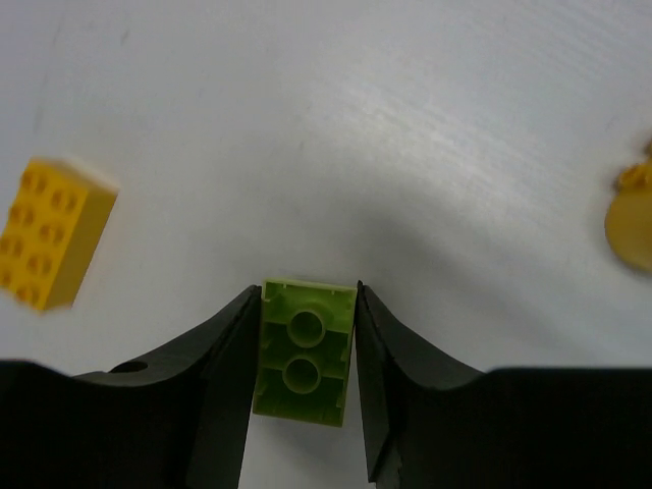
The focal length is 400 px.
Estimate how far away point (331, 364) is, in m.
0.137
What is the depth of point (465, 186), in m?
0.155
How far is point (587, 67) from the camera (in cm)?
14.2
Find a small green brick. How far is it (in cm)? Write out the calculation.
Position in the image: (307, 321)
Opposite edges: (297, 420), (310, 283)
Apparent span = √((310 − 297)² + (420 − 283)²) = 138 px
Physical span ≈ 4.8 cm
Distance from the camera = focal length × physical span / apparent span = 400 × 4.8 / 138 = 13.9 cm
